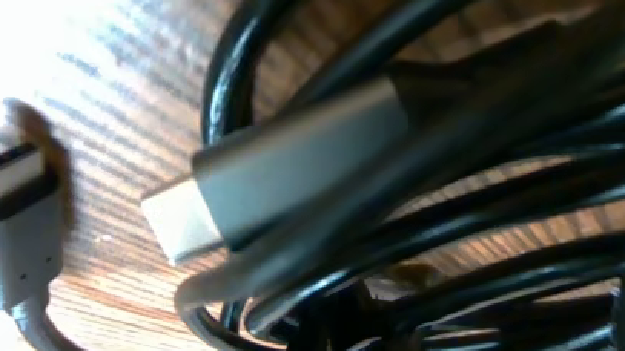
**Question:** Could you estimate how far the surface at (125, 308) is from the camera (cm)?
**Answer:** 11.8

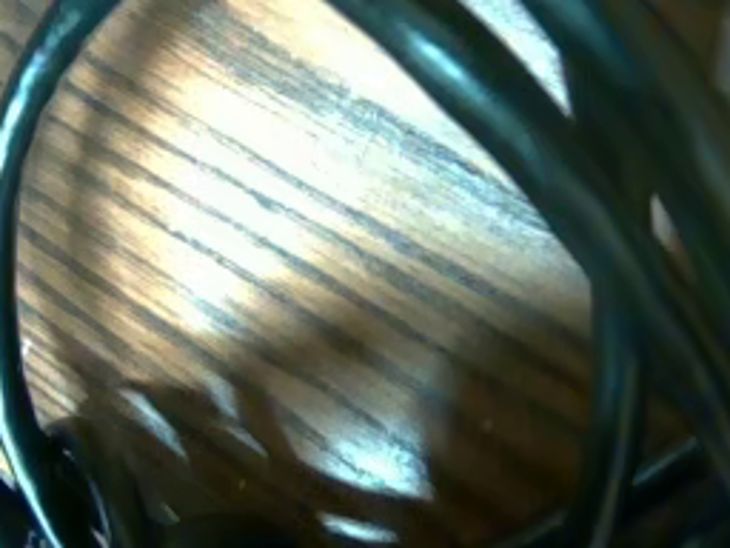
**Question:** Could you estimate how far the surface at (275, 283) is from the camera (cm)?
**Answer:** 10.3

